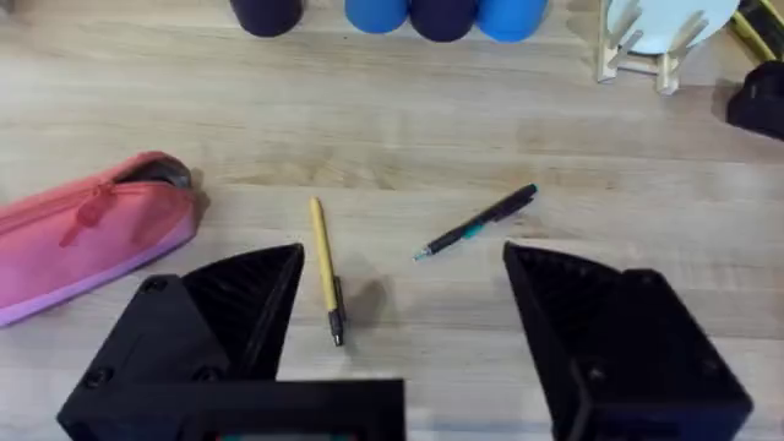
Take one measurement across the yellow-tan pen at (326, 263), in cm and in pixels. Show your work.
Actual size ≈ 14.3 cm
Opposite edges: (315, 198), (341, 344)
Size in pixels = √((341 − 315)² + (344 − 198)²) = 148 px
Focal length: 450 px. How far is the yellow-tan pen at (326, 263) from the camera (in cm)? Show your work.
Depth = focal length × actual size ÷ size in pixels = 450 × 14.3 ÷ 148 = 43.5 cm
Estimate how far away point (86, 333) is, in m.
0.415
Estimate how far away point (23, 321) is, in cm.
41.6
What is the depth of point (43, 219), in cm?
35.3
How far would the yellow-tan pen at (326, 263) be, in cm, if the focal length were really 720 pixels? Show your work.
Depth = focal length × actual size ÷ size in pixels = 720 × 14.3 ÷ 148 = 69.6 cm
